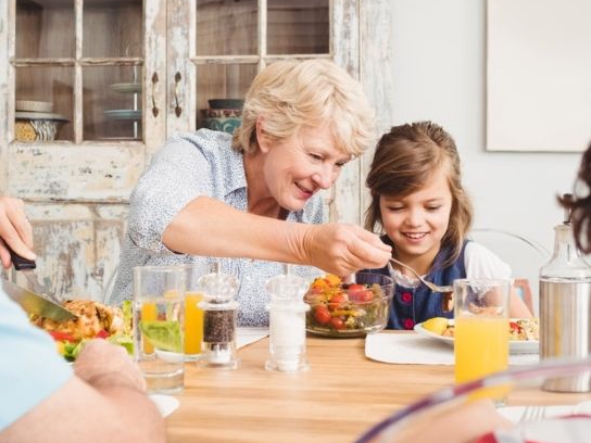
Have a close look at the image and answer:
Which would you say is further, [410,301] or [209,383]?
[410,301]

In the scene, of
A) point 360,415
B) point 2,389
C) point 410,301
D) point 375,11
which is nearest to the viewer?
point 2,389

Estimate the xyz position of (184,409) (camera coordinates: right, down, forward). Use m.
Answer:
(-0.15, 0.25, 1.15)

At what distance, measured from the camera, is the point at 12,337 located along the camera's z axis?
0.67 m

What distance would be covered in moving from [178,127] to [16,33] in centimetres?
76

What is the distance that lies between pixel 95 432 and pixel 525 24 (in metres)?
2.90

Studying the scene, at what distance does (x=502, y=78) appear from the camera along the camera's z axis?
10.8ft

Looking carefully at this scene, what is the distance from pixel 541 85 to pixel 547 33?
196 mm

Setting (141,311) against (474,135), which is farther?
(474,135)

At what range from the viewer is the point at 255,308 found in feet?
6.95

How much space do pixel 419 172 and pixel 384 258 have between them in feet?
2.48

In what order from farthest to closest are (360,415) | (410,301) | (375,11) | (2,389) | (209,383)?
(375,11) > (410,301) > (209,383) > (360,415) > (2,389)

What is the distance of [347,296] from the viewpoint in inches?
68.1

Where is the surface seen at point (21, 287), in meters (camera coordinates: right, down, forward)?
(-0.46, 0.11, 1.43)

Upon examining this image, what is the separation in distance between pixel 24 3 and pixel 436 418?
331 cm

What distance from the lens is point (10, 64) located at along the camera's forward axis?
331 centimetres

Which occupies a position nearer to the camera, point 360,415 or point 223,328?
point 360,415

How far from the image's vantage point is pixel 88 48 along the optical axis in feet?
11.0

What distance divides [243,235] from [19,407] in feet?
3.97

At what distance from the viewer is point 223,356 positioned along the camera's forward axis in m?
1.44

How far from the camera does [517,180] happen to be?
10.9 ft

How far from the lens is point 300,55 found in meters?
3.22

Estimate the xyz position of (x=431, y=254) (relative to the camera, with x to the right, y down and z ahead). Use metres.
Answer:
(0.39, 0.10, 2.51)
